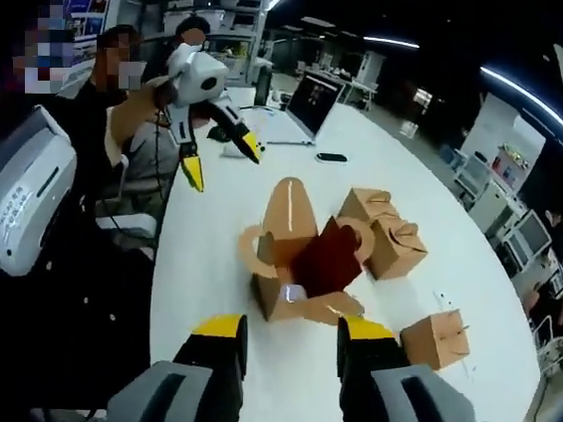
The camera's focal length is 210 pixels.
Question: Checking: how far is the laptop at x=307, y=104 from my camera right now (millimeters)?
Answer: 802

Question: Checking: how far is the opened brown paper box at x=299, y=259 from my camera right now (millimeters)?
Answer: 358

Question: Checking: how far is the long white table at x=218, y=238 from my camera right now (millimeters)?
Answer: 384

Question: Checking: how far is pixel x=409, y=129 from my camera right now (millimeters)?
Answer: 4192

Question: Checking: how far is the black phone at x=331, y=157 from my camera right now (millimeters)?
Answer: 695

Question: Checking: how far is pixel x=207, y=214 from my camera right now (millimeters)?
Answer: 422

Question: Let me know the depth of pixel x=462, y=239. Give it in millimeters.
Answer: 554

